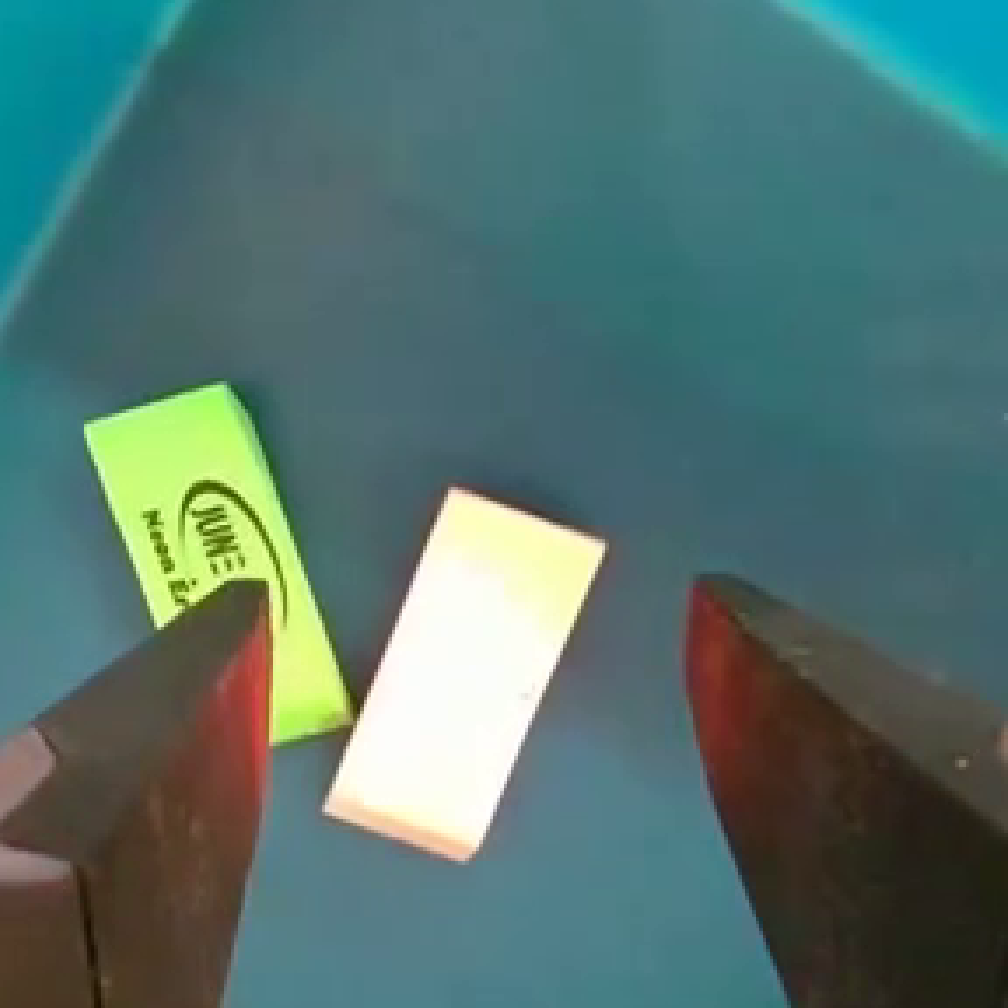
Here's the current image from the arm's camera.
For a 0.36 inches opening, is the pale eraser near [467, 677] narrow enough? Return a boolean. False
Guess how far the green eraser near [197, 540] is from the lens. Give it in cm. 14.4 centimeters
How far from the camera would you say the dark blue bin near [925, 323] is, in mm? 140 millimeters
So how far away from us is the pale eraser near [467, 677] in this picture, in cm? 14.7 centimeters
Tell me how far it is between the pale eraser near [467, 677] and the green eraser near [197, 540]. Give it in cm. 3.9 centimeters
